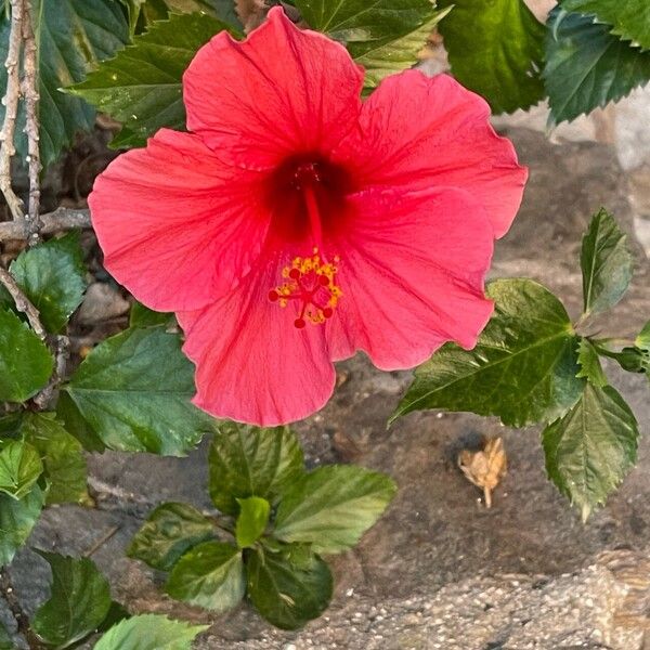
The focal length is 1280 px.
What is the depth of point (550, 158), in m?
0.53
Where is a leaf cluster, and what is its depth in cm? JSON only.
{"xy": [551, 372], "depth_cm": 42.0}
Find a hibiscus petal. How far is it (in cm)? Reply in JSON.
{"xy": [437, 144], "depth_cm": 32.9}
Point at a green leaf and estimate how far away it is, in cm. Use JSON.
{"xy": [507, 363], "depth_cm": 41.7}
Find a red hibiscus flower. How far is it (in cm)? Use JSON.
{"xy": [310, 219], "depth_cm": 35.6}
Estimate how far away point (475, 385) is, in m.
0.42
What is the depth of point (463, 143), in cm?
32.7
